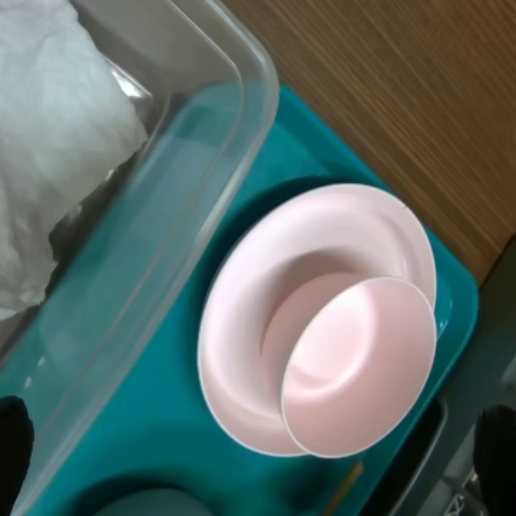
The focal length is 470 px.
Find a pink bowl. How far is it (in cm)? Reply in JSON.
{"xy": [360, 363], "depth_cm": 34.4}
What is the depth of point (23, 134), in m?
0.19
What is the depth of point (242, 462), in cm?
32.8
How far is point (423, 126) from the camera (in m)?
0.33
